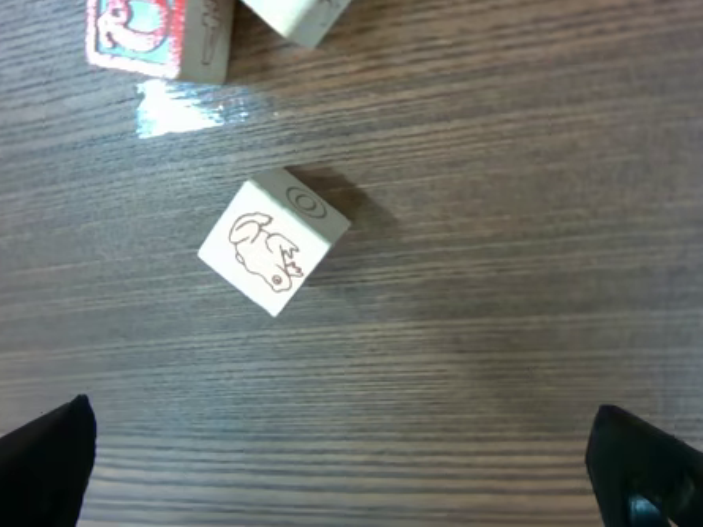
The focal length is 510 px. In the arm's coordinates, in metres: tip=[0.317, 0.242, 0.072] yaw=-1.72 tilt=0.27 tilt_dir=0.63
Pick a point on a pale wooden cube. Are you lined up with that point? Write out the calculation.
Pale wooden cube: pixel (274, 235)
Going straight down, the gripper lands at: (389, 289)
Offset right in the picture ≈ -0.030 m
Offset up in the picture ≈ 0.024 m
Picture right, in the arm's axes = (cos(yaw), sin(yaw)) = (cos(-1.72), sin(-1.72)) = (-0.149, -0.989)
Picture up, in the arm's axes = (-sin(yaw), cos(yaw)) = (0.989, -0.149)
Move = offset right × picture right + offset up × picture up = -0.030 × (-0.149, -0.989) + 0.024 × (0.989, -0.149) = (0.028, 0.026) m
Goal = tip + move = (0.317, 0.242) + (0.028, 0.026) = (0.345, 0.268) m
Length of the move = √(0.028² + 0.026²) = 0.038 m
Lined up (within 0.02 m)? 0.038 ≥ 0.02, so no
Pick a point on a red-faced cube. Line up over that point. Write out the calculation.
Red-faced cube: pixel (158, 3)
Going straight down, the gripper lands at: (389, 289)
Offset right in the picture ≈ -0.060 m
Offset up in the picture ≈ 0.086 m
Picture right, in the arm's axes = (cos(yaw), sin(yaw)) = (cos(-1.72), sin(-1.72)) = (-0.149, -0.989)
Picture up, in the arm's axes = (-sin(yaw), cos(yaw)) = (0.989, -0.149)
Move = offset right × picture right + offset up × picture up = -0.060 × (-0.149, -0.989) + 0.086 × (0.989, -0.149) = (0.094, 0.047) m
Goal = tip + move = (0.317, 0.242) + (0.094, 0.047) = (0.411, 0.289) m
Length of the move = √(0.094² + 0.047²) = 0.105 m
Already lined up (within 0.02 m)? 0.105 ≥ 0.02, so no
